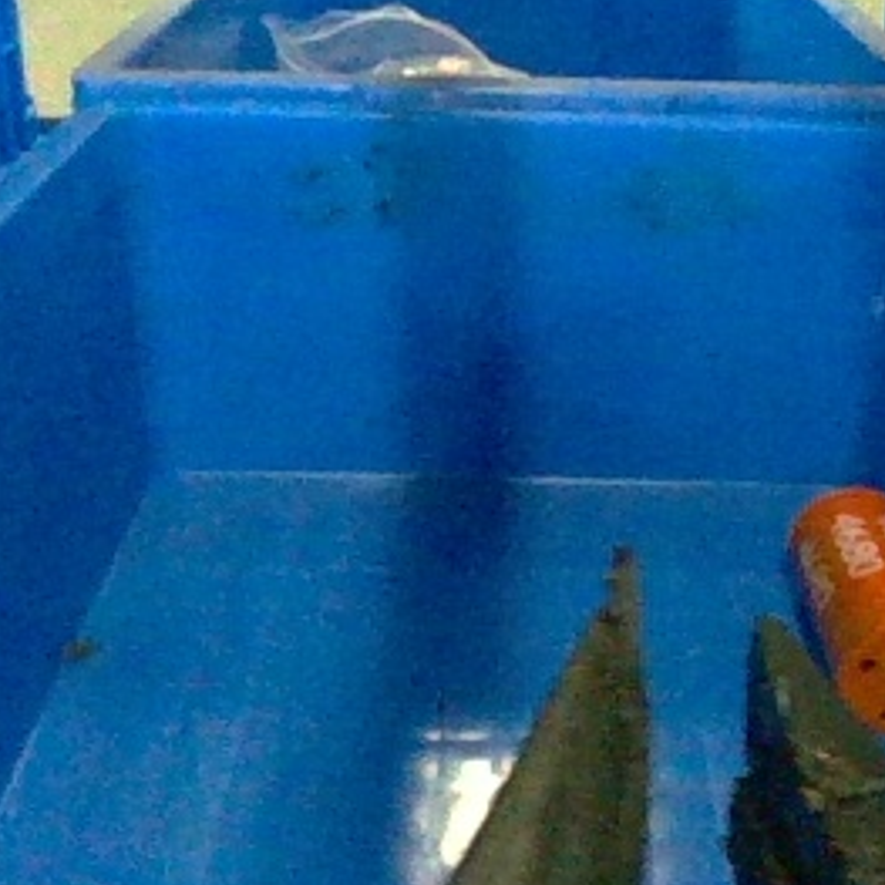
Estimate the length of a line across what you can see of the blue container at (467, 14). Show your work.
Physical size ≈ 33.8 cm
Edges: (168, 6), (871, 26)
Apparent size = √((871 − 168)² + (26 − 6)²) = 703 px
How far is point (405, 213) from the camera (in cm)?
51.5
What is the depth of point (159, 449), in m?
0.55
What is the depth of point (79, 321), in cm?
45.5
